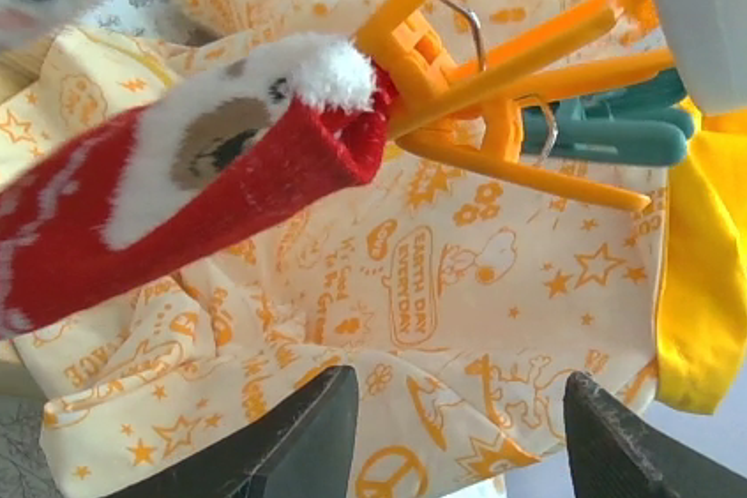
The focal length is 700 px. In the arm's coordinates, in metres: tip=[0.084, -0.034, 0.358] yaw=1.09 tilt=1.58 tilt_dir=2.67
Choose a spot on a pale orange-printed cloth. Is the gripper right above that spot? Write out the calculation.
Pale orange-printed cloth: at (468, 384)
Going straight down, the gripper lands: left of the picture
Offset right in the picture ≈ 0.113 m
Offset up in the picture ≈ 0.084 m
Picture right, in the arm's axes = (cos(yaw), sin(yaw)) = (cos(1.09), sin(1.09)) = (0.462, 0.887)
Picture up, in the arm's axes = (-sin(yaw), cos(yaw)) = (-0.887, 0.462)
Move = offset right × picture right + offset up × picture up = 0.113 × (0.462, 0.887) + 0.084 × (-0.887, 0.462) = (-0.022, 0.139) m
Goal = tip + move = (0.084, -0.034) + (-0.022, 0.139) = (0.062, 0.105) m
Distance to move = √((-0.022)² + 0.139²) = 0.141 m
Lined up (within 0.02 m)? 0.141 ≥ 0.02, so no
